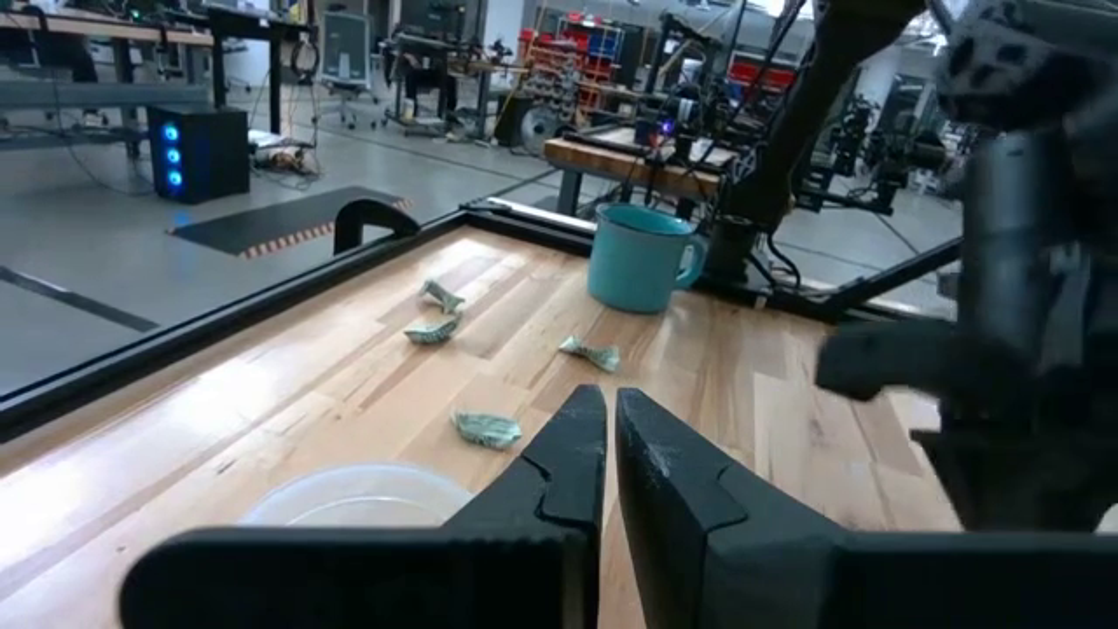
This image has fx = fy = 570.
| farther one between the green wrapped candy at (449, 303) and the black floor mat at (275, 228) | The black floor mat. |
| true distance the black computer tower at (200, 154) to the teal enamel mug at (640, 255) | 3407 mm. |
